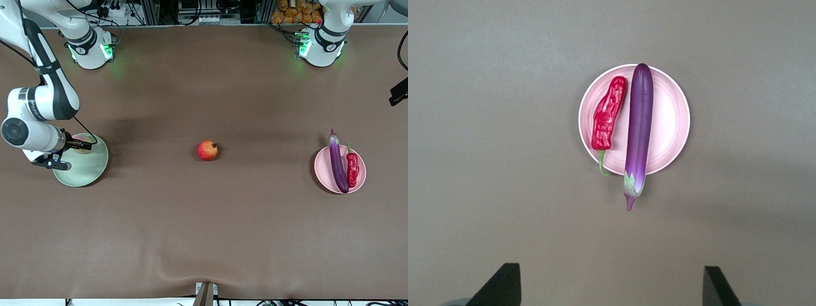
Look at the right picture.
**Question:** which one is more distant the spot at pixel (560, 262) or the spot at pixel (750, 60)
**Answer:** For the spot at pixel (560, 262) versus the spot at pixel (750, 60), the deeper object is the spot at pixel (560, 262).

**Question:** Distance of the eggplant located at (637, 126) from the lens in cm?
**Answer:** The estimated depth of the eggplant located at (637, 126) from the camera is 53.0 centimeters.

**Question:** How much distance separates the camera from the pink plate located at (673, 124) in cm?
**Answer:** By my estimate, the pink plate located at (673, 124) is 56.0 centimeters from the camera.

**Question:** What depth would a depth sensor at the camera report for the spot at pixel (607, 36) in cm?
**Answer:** From where the picture was taken, the spot at pixel (607, 36) is about 56.0 centimeters away.

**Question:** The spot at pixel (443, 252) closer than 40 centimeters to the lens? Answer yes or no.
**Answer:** No

